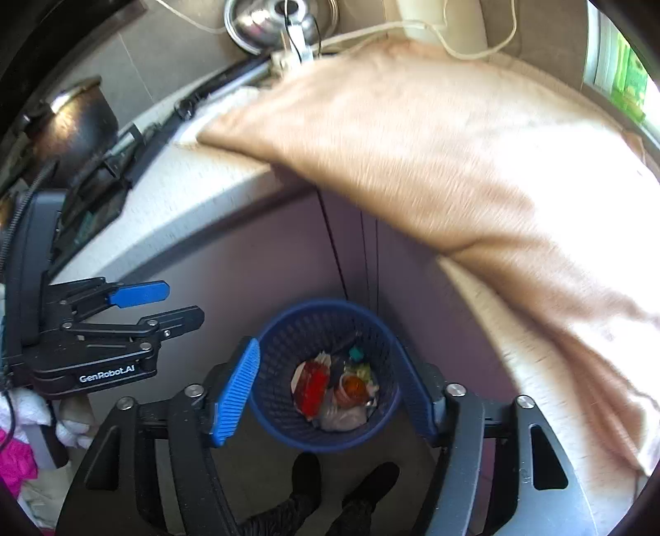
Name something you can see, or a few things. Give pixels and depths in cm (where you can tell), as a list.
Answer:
- steel bowl [268,20]
- tan cloth [412,144]: 17.2 cm
- dark pot [69,128]
- orange-filled cup [354,386]: 49.1 cm

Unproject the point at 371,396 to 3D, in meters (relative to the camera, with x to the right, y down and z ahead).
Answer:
(0.096, 0.259, 0.489)

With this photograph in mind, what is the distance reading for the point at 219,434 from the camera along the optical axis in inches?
2.37

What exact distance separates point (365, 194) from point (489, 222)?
82mm

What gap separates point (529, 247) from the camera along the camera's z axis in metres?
0.10

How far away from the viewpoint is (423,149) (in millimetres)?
165

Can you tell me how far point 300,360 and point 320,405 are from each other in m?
0.11

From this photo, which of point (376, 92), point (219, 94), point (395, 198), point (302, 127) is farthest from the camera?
point (219, 94)

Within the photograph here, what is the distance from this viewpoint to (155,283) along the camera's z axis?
0.597 ft

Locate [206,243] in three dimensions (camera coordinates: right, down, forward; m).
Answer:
(-0.142, -0.037, 0.278)

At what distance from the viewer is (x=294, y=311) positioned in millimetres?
430

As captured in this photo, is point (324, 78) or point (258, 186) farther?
point (324, 78)

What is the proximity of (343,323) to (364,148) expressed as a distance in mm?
338

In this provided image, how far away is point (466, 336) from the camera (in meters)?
0.14

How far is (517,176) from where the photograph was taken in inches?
5.02

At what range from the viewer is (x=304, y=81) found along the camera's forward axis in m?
0.31

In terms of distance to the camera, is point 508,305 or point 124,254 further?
point 124,254

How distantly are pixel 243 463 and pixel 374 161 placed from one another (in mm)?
1039
